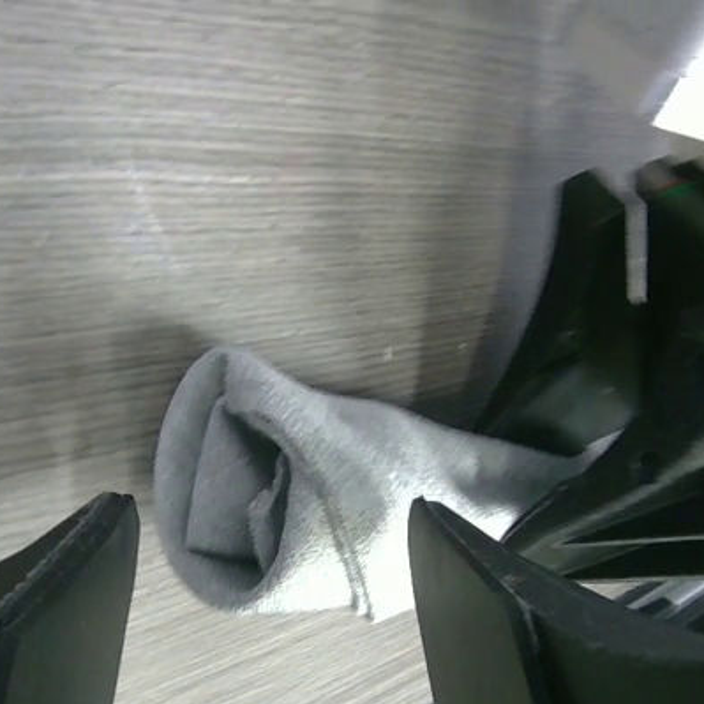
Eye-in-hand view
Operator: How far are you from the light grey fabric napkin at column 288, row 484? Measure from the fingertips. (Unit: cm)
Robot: 2.8 cm.
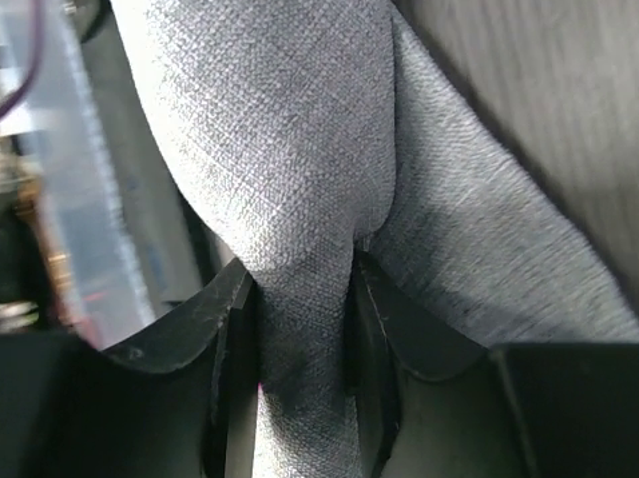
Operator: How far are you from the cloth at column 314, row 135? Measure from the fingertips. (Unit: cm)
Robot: 5.3 cm.
